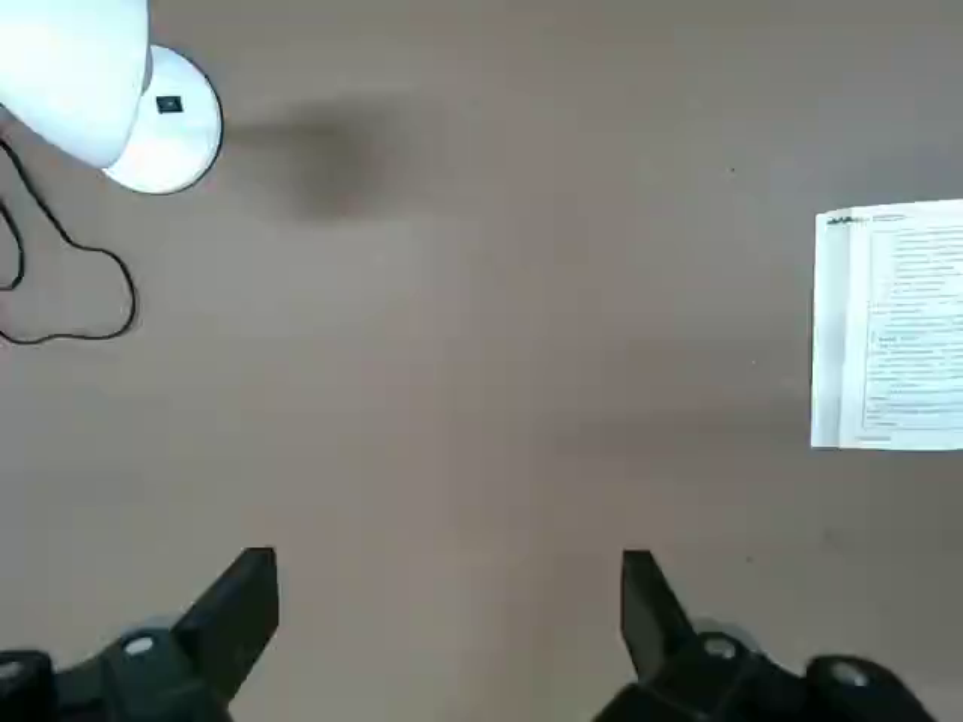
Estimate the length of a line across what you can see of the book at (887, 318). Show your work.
Real size ~ 23.7 cm
Edges: (887, 206), (887, 448)
Apparent size = 448 - 206 = 242 px
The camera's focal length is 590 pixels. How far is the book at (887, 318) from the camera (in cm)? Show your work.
Distance = focal length * real size / apparent size = 590 * 23.7 / 242 = 57.8 cm
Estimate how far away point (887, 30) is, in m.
0.549
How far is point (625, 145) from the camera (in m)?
0.570
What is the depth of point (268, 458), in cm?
62.8
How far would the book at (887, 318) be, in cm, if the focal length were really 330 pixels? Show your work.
Distance = focal length * real size / apparent size = 330 * 23.7 / 242 = 32.3 cm
